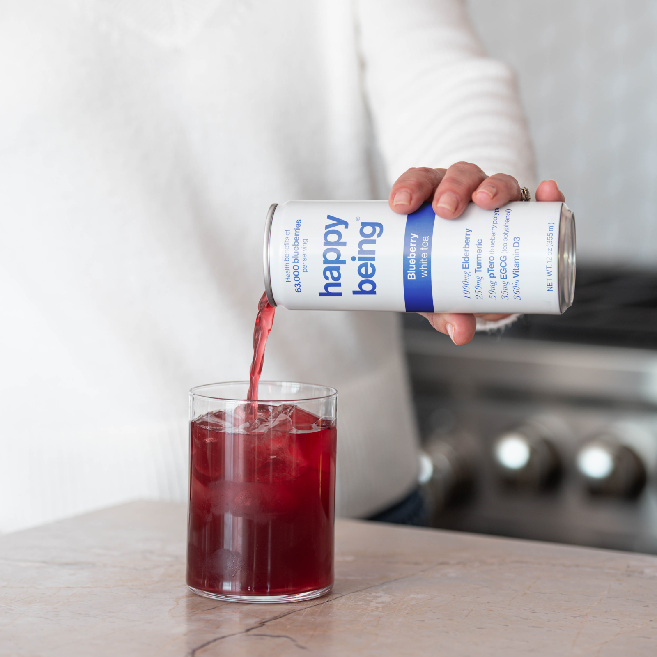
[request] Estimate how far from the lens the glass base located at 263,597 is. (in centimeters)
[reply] About 65cm.
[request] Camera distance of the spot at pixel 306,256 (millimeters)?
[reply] Somewhere near 653mm.
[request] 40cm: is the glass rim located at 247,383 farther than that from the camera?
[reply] Yes
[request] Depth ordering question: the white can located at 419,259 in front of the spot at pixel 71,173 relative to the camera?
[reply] Yes
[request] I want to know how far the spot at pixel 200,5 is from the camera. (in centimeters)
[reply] It's about 89cm away.
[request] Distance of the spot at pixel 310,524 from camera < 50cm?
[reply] No
